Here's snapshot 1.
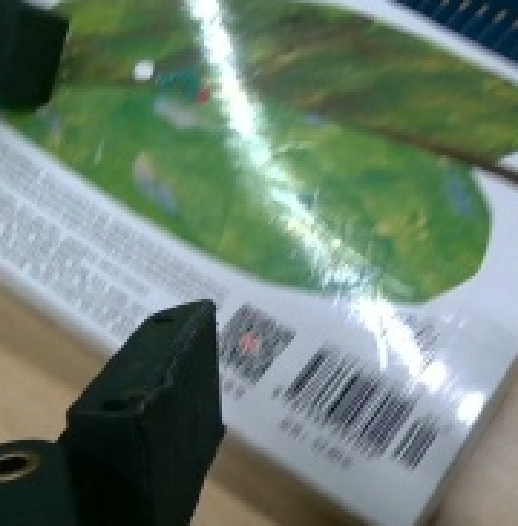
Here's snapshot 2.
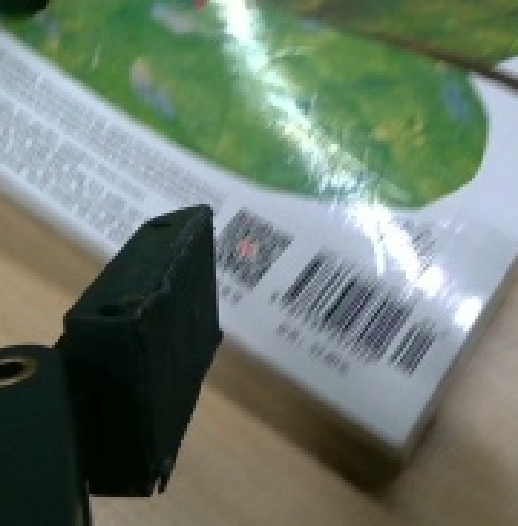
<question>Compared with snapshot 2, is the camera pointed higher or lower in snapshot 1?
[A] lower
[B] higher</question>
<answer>B</answer>
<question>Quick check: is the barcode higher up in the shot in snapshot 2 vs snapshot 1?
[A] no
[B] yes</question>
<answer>B</answer>
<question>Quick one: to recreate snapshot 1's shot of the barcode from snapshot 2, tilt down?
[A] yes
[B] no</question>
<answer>B</answer>
